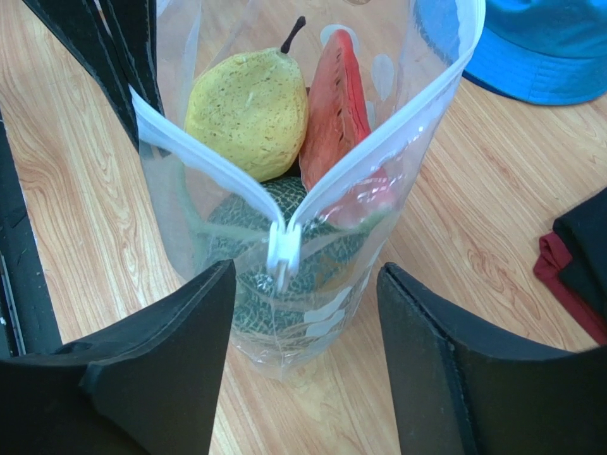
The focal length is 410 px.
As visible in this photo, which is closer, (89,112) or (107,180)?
(107,180)

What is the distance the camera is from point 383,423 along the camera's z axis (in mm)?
322

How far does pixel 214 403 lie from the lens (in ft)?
0.38

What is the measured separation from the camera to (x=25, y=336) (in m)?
0.35

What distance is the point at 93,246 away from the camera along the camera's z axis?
379mm

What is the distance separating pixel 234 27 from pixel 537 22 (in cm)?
33.1

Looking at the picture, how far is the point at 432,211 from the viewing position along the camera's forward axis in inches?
15.54

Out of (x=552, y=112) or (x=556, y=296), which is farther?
(x=552, y=112)

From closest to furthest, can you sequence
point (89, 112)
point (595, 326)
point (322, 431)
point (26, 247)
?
1. point (322, 431)
2. point (595, 326)
3. point (26, 247)
4. point (89, 112)

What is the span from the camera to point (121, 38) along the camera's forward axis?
0.403ft

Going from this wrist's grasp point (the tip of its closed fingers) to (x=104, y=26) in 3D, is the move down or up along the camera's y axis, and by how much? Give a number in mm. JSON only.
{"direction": "up", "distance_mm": 76}

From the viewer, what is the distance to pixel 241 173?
129mm

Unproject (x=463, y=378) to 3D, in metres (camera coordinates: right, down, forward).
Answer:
(0.025, 0.024, 0.064)

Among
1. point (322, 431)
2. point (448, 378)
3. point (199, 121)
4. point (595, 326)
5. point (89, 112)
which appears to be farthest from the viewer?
point (89, 112)

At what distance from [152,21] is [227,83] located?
0.351 feet

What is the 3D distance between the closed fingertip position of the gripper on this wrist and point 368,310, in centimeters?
22.2

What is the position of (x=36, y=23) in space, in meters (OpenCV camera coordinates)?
(-0.325, -0.249, 0.492)

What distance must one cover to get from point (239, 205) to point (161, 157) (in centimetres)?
3.2

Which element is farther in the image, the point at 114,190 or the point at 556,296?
the point at 114,190

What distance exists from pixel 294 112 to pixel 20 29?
454 mm

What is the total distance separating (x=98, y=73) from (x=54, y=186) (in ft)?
1.10

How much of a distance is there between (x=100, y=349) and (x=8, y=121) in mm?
475

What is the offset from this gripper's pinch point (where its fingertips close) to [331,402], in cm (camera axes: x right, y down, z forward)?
(2.2, 12.5, 17.9)

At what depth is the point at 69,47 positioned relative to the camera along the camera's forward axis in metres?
0.12

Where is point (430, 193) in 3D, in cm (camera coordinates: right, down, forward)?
(12.6, -3.4, 40.3)

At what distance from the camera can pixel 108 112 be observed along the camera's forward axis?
439 millimetres

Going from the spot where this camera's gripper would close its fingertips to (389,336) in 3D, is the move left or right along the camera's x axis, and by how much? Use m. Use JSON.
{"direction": "right", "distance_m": 0.027}
